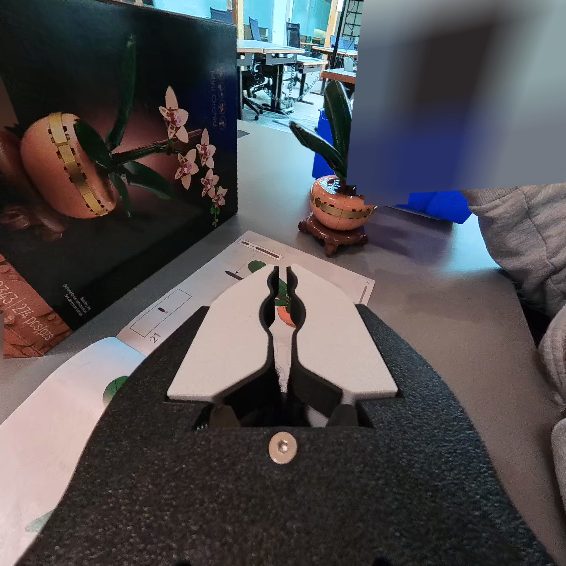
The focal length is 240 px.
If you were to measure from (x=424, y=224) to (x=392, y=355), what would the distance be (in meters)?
0.392

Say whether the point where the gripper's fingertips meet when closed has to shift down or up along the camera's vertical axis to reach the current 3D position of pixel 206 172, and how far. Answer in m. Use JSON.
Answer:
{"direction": "up", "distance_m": 0.110}

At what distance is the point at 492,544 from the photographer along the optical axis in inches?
1.49

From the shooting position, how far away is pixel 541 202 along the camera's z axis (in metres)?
0.240

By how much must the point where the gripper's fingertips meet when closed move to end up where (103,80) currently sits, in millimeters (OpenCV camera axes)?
(-109, -114, 0)

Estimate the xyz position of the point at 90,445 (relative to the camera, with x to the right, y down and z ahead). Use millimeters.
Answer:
(-44, 37, 54)

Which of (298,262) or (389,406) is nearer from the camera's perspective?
(389,406)

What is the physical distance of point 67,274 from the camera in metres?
0.171

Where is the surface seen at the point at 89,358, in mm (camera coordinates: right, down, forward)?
(-139, 54, 170)

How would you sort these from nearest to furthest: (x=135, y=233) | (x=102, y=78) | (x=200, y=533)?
(x=200, y=533), (x=102, y=78), (x=135, y=233)

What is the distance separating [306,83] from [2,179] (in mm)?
5884

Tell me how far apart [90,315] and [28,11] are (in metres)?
0.184

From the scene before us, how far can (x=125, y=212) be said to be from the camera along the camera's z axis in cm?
19.1

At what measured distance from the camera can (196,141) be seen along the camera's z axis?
22.5 centimetres

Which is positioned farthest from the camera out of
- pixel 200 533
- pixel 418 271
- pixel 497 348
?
pixel 418 271

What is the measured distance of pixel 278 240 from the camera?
0.316 meters

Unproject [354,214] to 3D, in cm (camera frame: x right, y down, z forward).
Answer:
(7.9, -7.6, 26.3)

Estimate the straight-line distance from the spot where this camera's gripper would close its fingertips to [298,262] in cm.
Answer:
14.5

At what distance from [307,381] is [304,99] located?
19.548ft

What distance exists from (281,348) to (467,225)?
40.2 cm

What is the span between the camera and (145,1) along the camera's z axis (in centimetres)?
221.7

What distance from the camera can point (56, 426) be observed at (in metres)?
0.148

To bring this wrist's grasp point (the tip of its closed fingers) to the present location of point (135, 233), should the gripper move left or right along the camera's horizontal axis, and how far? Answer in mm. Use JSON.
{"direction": "left", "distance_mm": 129}

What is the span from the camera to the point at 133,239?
20.8 cm

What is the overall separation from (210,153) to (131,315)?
0.178 metres

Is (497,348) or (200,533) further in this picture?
(497,348)

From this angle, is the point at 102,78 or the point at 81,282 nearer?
the point at 102,78
